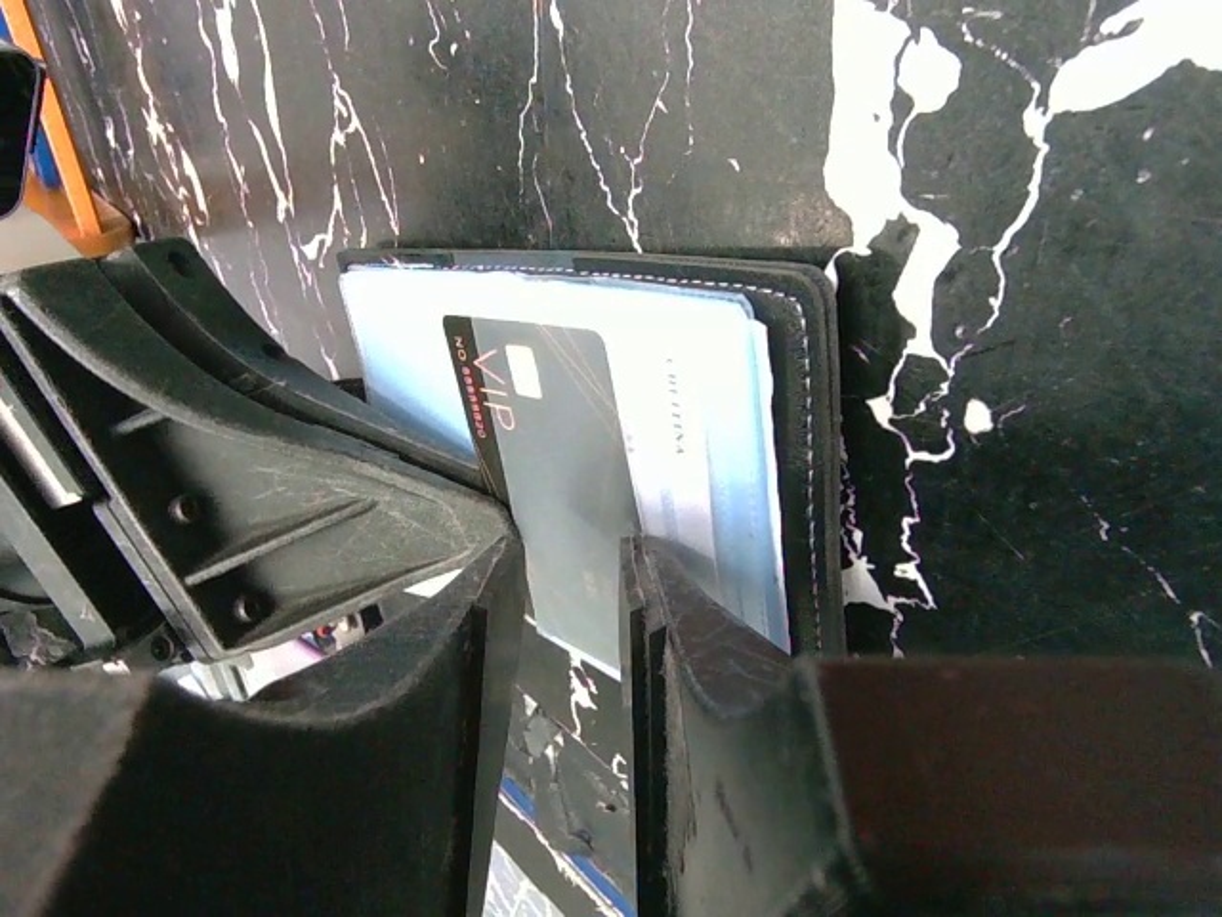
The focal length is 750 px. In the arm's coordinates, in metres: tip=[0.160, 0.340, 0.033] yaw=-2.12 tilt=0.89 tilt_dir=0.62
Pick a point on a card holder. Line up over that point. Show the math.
Card holder: at (791, 297)
Spot straight below the gripper: (611, 528)
Error right in the picture ~ 0.032 m
Error up in the picture ~ 0.058 m
Picture right, in the arm's axes = (cos(yaw), sin(yaw)) = (cos(-2.12), sin(-2.12)) = (-0.522, -0.853)
Picture up, in the arm's axes = (-sin(yaw), cos(yaw)) = (0.853, -0.522)
Move = error right * picture right + error up * picture up = 0.032 * (-0.522, -0.853) + 0.058 * (0.853, -0.522) = (0.033, -0.058) m
Goal = tip + move = (0.160, 0.340) + (0.033, -0.058) = (0.193, 0.282) m
Length of the move = sqrt(0.033**2 + (-0.058)**2) = 0.067 m
Lined up before the move (within 0.02 m)? 0.067 >= 0.02, so no
